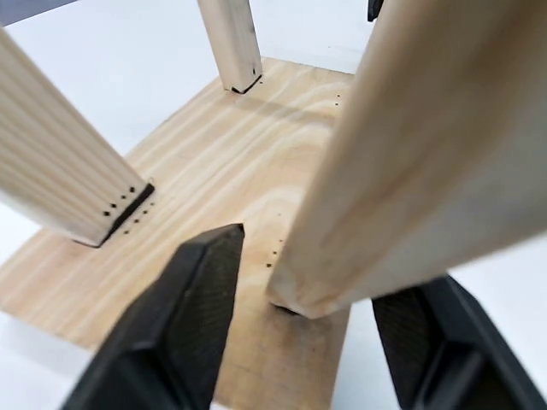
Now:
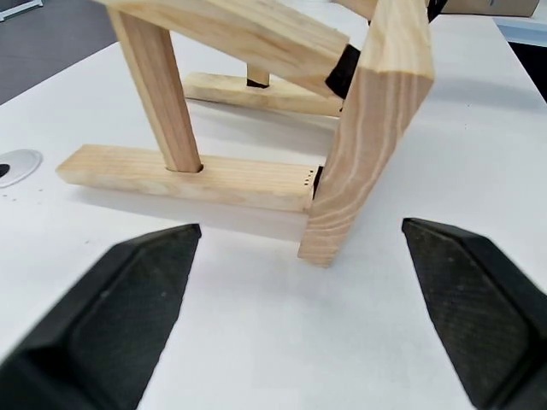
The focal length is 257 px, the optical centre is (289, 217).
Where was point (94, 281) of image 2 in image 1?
on the gripper
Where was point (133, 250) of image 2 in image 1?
on the gripper
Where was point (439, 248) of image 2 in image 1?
on the gripper
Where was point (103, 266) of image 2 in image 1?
on the gripper
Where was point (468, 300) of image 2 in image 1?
on the gripper
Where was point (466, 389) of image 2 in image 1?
on the gripper
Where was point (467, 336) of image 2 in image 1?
on the gripper
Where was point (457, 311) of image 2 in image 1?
on the gripper
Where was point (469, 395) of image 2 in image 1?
on the gripper
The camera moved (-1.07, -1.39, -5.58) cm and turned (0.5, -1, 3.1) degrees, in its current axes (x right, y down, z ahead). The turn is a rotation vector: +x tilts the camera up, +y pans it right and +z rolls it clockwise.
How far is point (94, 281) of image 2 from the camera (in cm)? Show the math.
Same point in image 1: it moves with the camera, so can't triangulate
Depth by eye ≈ 5.7 cm
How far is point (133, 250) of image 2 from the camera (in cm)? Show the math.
Same point in image 1: it moves with the camera, so can't triangulate
Depth by eye ≈ 6.6 cm
